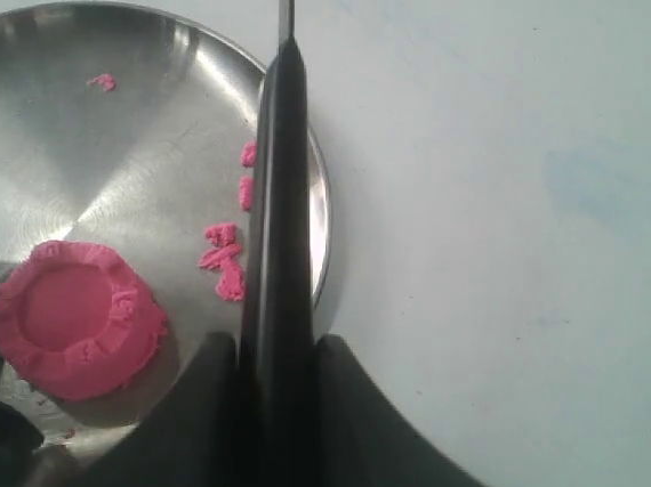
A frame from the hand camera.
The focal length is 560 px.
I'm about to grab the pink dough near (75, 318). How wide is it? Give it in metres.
Just about 0.070 metres.
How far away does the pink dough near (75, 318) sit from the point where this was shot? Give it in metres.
Around 0.246 metres.
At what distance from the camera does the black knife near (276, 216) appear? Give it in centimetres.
Around 12.2 centimetres.
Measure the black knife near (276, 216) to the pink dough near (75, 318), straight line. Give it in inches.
6.2 inches
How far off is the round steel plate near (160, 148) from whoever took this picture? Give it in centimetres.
Around 31.9 centimetres.
